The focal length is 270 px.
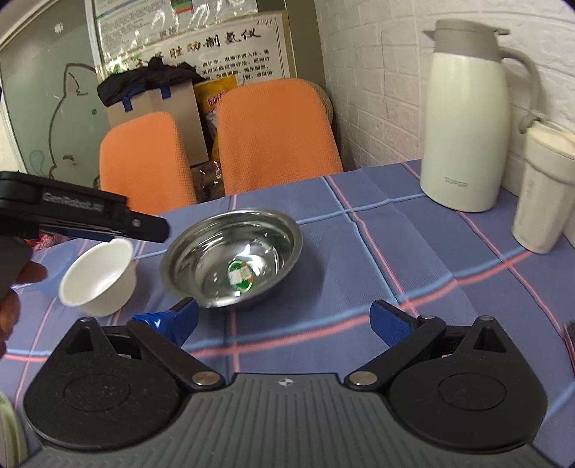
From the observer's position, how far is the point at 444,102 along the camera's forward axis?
257 millimetres

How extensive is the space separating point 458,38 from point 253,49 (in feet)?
3.414

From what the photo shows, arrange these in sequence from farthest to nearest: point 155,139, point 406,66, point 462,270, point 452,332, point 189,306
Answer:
point 155,139 → point 406,66 → point 462,270 → point 189,306 → point 452,332

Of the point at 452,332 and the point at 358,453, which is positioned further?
the point at 452,332

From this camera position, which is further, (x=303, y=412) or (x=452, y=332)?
(x=452, y=332)

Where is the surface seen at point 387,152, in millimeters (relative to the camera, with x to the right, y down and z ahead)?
(292, -244, 726)

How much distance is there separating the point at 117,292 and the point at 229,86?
106.7 cm

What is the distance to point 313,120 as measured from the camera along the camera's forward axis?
2.565 feet

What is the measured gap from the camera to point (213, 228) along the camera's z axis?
0.946 feet

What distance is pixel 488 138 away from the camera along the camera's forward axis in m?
0.241

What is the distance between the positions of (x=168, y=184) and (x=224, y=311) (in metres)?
0.636

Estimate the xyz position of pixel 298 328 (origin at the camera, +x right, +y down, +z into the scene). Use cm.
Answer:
(0.9, 7.8, 21.5)

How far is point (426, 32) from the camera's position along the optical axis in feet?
0.779

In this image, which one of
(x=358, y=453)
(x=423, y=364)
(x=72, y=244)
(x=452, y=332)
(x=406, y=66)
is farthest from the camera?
(x=406, y=66)

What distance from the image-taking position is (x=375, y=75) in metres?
0.642

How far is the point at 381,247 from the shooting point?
0.277 meters

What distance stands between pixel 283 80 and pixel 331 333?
792mm

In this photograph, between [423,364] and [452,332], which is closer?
[423,364]

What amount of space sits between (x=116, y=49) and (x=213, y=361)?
137.9 cm

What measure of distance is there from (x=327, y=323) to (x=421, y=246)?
0.137 meters

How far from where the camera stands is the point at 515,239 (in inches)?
9.57

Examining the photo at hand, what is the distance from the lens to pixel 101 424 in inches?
1.28

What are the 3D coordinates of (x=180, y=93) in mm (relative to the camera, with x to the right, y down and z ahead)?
(-430, -562, 898)
